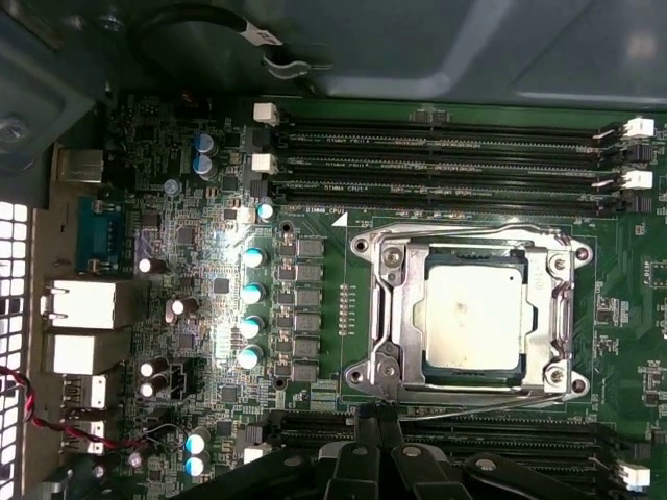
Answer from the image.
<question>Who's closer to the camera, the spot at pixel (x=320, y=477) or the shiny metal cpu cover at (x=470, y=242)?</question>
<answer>spot at pixel (x=320, y=477)</answer>
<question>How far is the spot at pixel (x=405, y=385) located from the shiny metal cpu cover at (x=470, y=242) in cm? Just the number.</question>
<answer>6.6</answer>
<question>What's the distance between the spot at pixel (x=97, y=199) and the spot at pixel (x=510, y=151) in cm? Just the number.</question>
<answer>17.6</answer>
